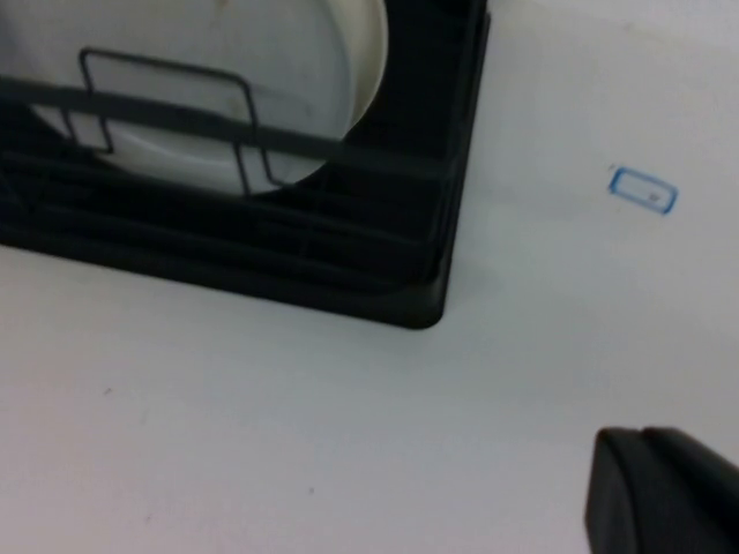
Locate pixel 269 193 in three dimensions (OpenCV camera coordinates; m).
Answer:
(-0.053, -0.054, 0.382)

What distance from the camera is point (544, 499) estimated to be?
0.34 metres

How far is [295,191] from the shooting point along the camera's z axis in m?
0.39

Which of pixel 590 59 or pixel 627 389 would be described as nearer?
pixel 627 389

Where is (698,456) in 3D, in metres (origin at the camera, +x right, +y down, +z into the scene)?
(0.048, 0.024, 0.103)

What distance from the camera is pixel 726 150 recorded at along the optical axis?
0.46 m

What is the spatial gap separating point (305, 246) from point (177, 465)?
124 mm

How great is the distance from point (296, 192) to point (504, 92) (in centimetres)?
17.8

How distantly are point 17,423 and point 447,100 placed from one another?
30.5 centimetres

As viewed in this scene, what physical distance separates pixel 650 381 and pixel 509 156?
0.16 metres

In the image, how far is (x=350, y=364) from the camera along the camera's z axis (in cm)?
36.5

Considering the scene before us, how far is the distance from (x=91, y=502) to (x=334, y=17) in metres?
0.24

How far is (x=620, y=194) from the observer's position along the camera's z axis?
1.436ft

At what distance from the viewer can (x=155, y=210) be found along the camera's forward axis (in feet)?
1.24

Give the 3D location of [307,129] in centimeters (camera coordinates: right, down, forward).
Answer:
(-3.0, -8.2, 35.4)

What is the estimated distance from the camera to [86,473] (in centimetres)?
32.8

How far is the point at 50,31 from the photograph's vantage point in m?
0.34

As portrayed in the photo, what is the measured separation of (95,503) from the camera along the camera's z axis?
1.055 feet

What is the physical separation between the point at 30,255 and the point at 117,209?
0.06 m

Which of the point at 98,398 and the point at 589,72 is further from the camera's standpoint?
the point at 589,72
